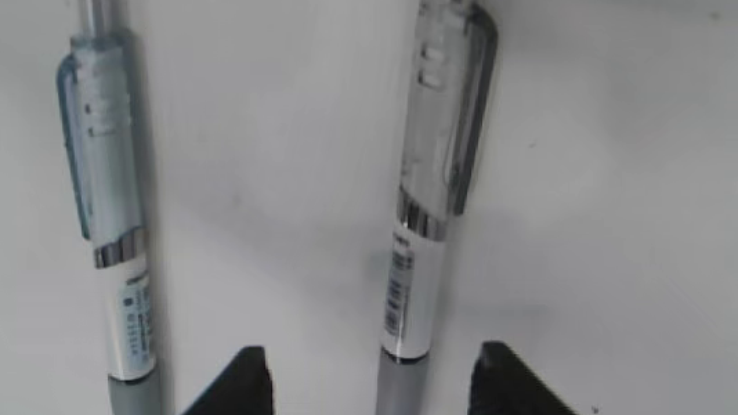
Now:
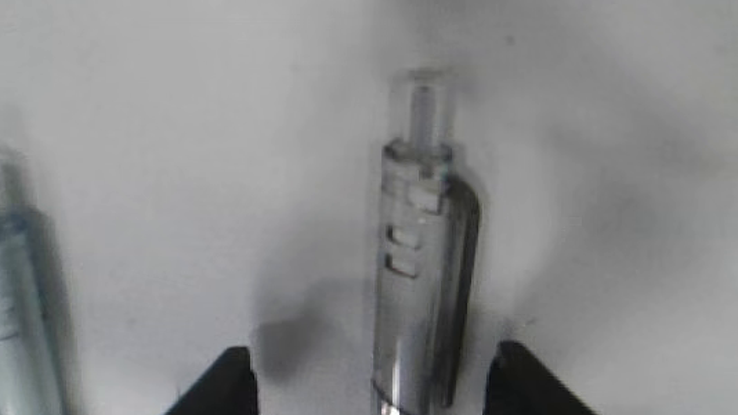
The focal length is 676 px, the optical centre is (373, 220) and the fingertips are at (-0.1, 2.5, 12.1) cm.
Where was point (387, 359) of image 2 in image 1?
[413, 164]
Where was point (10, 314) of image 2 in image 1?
[109, 114]
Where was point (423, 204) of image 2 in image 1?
[452, 25]
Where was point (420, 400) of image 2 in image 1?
[439, 200]
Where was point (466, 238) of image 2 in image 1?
[484, 61]
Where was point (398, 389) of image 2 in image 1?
[421, 189]
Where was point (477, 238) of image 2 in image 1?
[493, 66]
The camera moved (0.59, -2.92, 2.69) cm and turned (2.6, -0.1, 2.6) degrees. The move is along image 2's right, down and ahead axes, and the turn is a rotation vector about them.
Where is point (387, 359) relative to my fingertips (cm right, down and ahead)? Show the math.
Same point in image 1: (413, 164)
Lens distortion: small
With the camera's turn undone = (413, 164) rotated by (-2.6, 0.1, -2.6) degrees = (412, 193)
Disparity in y = 193 − 359 = -166 px
Pixels from centre = 193 − 220 = -27 px
Depth = (focal length × move down − pixels from centre × move ahead) / disparity = (676 × (-2.92) − (-27) × 2.69) / (-166) = (-1973.92 − (-72.63)) / (-166) = -1901.29 / (-166) = 11.5 cm
Right of the camera = (x − centre x) × depth / focal length = (387 − 373) × 11.5 / 676 = 0.2 cm
Down from the camera = (y − centre y) × depth / focal length = (359 − 220) × 11.5 / 676 = 2.4 cm
Offset = (right, down, depth) − fingertips = (0.2, 2.4, 11.5) − (-0.1, 2.5, 12.1) = (0.3, -0.1, -0.6) cm
Between the fingers? yes
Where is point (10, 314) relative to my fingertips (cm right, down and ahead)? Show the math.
Same point in image 1: (109, 114)
Lens distortion: small
With the camera's turn undone = (109, 114) rotated by (-2.6, 0.1, -2.6) degrees = (108, 157)
Disparity in y = 157 − 314 = -157 px
Pixels from centre = 157 − 220 = -63 px
Depth = (focal length × move down − pixels from centre × move ahead) / disparity = (676 × (-2.92) − (-63) × 2.69) / (-157) = (-1973.92 − (-169.47)) / (-157) = -1804.45 / (-157) = 11.5 cm
Right of the camera = (x − centre x) × depth / focal length = (10 − 373) × 11.5 / 676 = -6.2 cm
Down from the camera = (y − centre y) × depth / focal length = (314 − 220) × 11.5 / 676 = 1.6 cm
Offset = (right, down, depth) − fingertips = (-6.2, 1.6, 11.5) − (-0.1, 2.5, 12.1) = (-6.1, -0.9, -0.6) cm
Between the fingers? no
